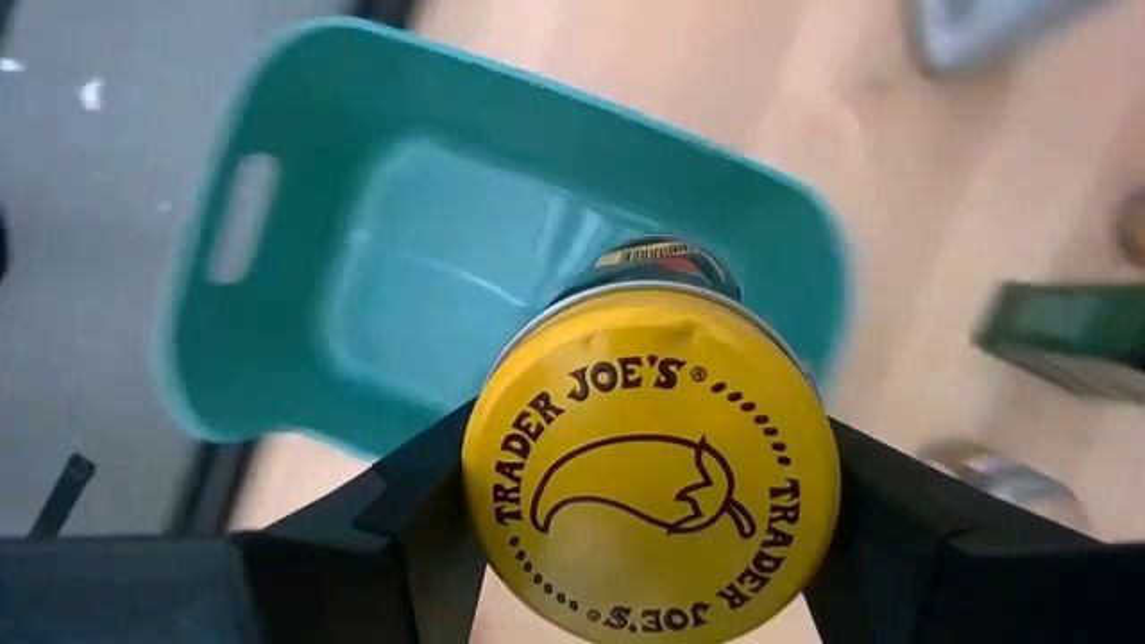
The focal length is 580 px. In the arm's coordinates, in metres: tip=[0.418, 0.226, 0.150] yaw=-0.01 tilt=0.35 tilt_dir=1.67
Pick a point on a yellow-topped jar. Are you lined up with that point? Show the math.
Yellow-topped jar: pixel (648, 464)
Spot straight below the gripper: (630, 428)
Error right in the image ≈ 0.000 m
Error up in the image ≈ 0.003 m
Image right, in the arm's axes = (cos(yaw), sin(yaw)) = (cos(-0.01), sin(-0.01)) = (1.000, -0.010)
Image up, in the arm's axes = (-sin(yaw), cos(yaw)) = (0.010, 1.000)
Move = error right × image right + error up × image up = 0.000 × (1.000, -0.010) + 0.003 × (0.010, 1.000) = (0.000, 0.003) m
New position = tip + move = (0.418, 0.226) + (0.000, 0.003) = (0.418, 0.229) m
Distance to move = √(0.000² + 0.003²) = 0.003 m
Lined up (within 0.02 m)? 0.003 < 0.02, so yes
